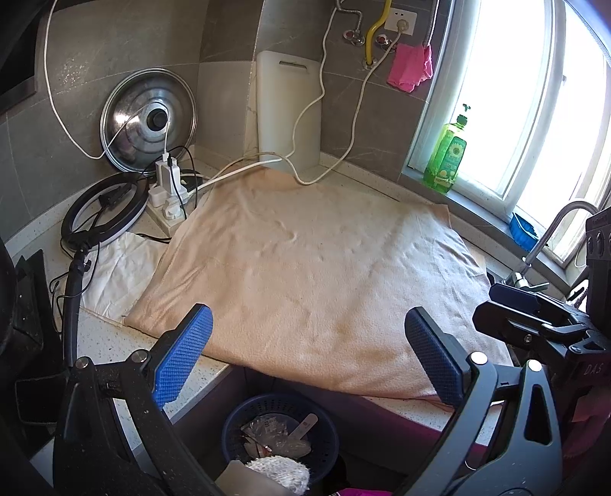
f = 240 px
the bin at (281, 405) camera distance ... 47.6 cm
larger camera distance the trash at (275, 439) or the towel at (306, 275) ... the trash
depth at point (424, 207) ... 63.0 cm
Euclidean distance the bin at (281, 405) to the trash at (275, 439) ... 11.0 cm
